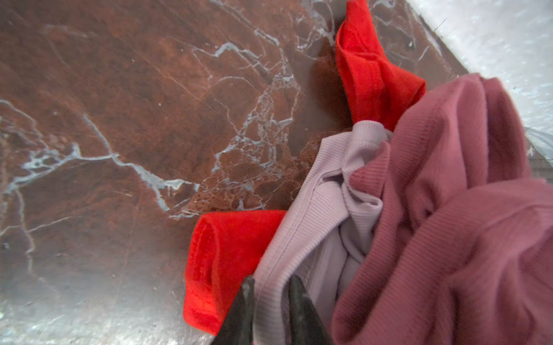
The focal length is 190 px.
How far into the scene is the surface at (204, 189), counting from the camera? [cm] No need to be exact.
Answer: Around 12 cm
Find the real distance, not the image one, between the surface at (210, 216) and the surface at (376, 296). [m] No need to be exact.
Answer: Around 0.09 m
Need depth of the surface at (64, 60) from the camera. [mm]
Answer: Around 95 mm
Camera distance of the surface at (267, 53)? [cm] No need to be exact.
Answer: Around 13 cm
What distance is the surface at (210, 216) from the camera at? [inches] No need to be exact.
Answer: Around 4 in
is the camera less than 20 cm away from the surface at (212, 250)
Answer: Yes
